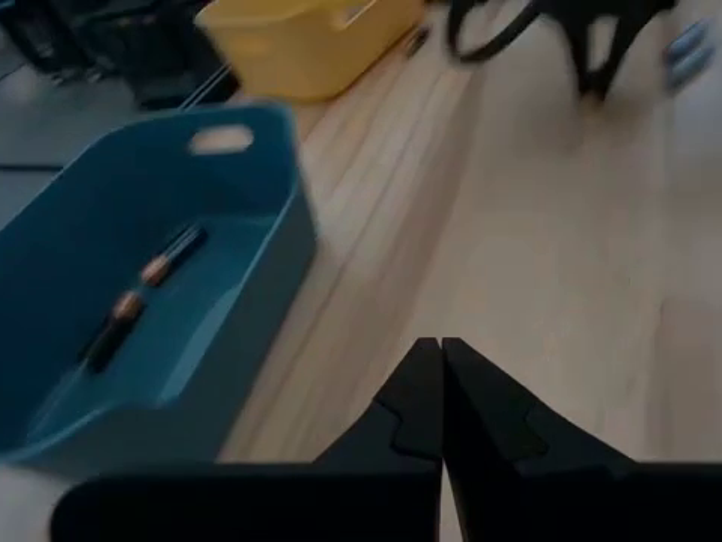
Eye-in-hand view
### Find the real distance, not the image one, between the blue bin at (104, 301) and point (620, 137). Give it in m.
0.328 m

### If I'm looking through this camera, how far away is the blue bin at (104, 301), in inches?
12.0 in

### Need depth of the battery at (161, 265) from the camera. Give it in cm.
31.6 cm

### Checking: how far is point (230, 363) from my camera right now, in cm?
22.1 cm

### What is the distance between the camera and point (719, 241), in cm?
21.5 cm

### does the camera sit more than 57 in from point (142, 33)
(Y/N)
Y

